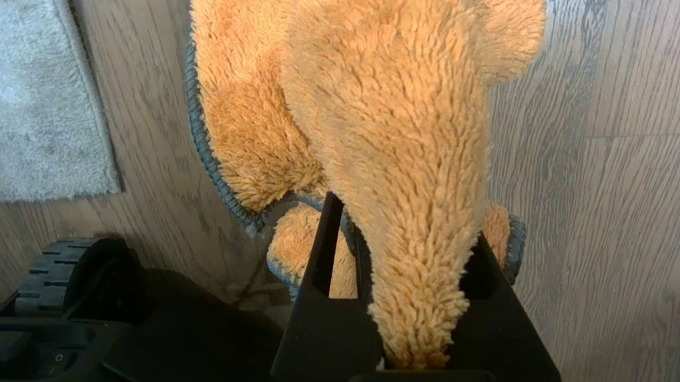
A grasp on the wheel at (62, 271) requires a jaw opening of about 63mm.
